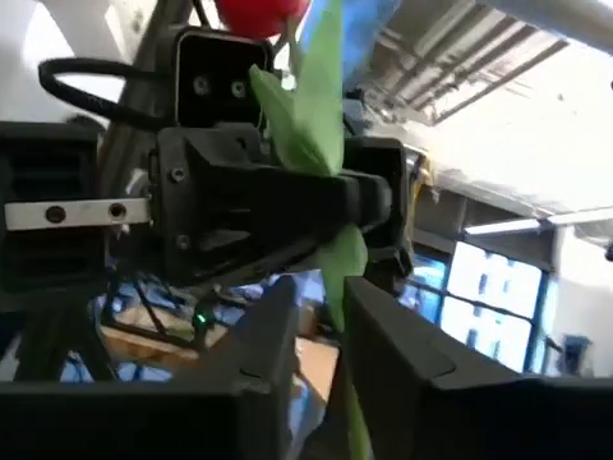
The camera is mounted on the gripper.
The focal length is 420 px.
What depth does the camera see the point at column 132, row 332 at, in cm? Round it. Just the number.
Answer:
149
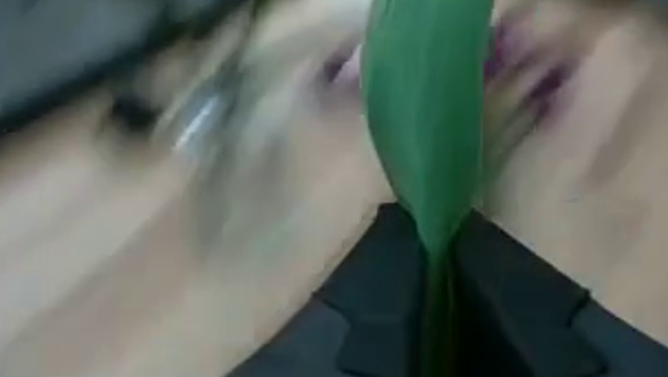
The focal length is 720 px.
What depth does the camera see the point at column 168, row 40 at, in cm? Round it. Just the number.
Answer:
57
